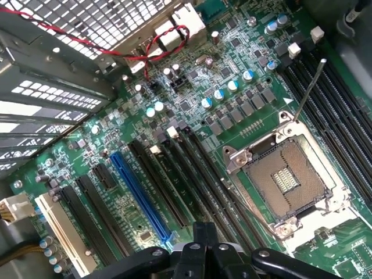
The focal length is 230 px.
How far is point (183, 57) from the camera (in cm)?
20.6
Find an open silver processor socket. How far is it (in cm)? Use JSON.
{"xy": [287, 177], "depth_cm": 19.7}
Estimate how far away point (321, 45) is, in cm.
18.6
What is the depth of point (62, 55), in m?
0.151
